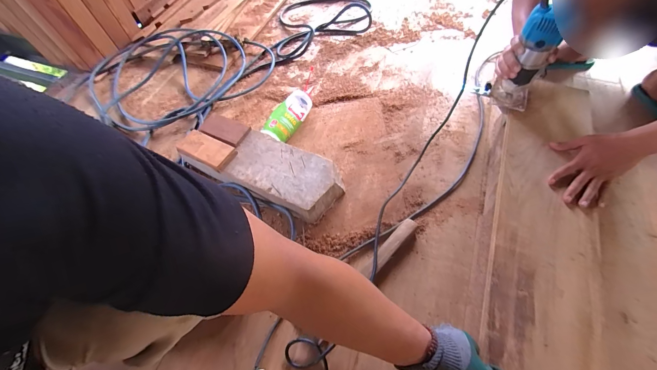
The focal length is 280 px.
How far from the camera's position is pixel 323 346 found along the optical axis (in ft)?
1.671

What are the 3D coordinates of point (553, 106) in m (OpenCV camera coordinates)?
(0.543, -0.189, 0.667)

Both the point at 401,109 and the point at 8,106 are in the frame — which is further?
the point at 401,109

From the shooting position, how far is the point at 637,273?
21.60 inches

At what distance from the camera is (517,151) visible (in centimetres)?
60.8

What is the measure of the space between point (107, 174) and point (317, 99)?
2.483 feet

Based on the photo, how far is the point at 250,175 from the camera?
64.2cm

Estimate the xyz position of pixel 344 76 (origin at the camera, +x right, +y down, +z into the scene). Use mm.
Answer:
(53, -352, 902)

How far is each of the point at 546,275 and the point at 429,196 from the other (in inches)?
10.47

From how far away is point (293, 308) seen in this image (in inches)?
10.97

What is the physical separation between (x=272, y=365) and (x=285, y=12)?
3.866 feet

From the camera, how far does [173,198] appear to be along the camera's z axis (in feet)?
0.585

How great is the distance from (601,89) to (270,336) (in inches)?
43.03

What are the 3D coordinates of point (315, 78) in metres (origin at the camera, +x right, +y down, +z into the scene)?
(-0.041, -0.344, 0.896)

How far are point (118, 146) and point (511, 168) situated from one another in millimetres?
665

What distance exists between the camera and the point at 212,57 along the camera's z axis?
96.3 centimetres

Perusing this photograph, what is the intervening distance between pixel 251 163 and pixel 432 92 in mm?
572

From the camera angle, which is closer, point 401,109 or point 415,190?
point 415,190

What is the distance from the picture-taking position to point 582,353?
0.411m

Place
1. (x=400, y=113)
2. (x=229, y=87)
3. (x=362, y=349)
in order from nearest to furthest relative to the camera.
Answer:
(x=362, y=349)
(x=400, y=113)
(x=229, y=87)

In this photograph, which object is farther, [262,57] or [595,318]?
[262,57]

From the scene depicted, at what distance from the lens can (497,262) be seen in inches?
19.27

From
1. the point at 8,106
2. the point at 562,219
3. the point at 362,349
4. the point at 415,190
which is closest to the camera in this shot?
the point at 8,106
